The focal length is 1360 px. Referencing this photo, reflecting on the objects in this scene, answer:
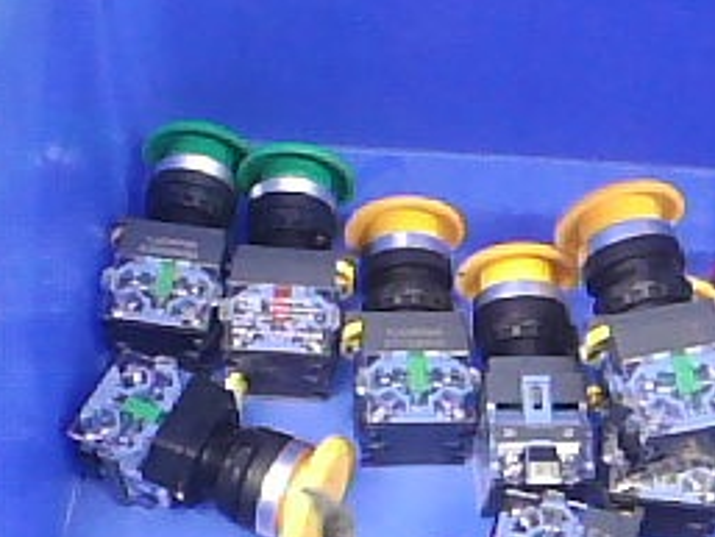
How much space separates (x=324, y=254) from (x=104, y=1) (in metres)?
0.100

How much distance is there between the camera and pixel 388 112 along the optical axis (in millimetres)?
467

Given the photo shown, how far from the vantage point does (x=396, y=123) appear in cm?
47.0

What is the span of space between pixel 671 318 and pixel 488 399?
0.056 meters

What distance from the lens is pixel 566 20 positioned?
0.428 metres

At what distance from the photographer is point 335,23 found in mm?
435

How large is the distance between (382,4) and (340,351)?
0.109 meters

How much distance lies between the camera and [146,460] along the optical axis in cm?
38.6

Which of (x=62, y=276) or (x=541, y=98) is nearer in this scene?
(x=62, y=276)

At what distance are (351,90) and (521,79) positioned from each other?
0.186 feet

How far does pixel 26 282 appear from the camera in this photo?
35.6 cm

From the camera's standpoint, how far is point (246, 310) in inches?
16.19

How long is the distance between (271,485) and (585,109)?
17.1 cm

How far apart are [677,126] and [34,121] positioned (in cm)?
21.8

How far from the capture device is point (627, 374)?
37.2cm

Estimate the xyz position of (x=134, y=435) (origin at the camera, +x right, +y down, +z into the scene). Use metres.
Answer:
(-0.063, 0.048, 0.387)

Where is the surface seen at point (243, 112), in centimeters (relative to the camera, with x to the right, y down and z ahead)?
(-3.9, -5.3, 47.0)

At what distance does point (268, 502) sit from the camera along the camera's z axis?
37.8 cm

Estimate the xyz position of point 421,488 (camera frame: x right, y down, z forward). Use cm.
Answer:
(1.9, 6.6, 40.9)
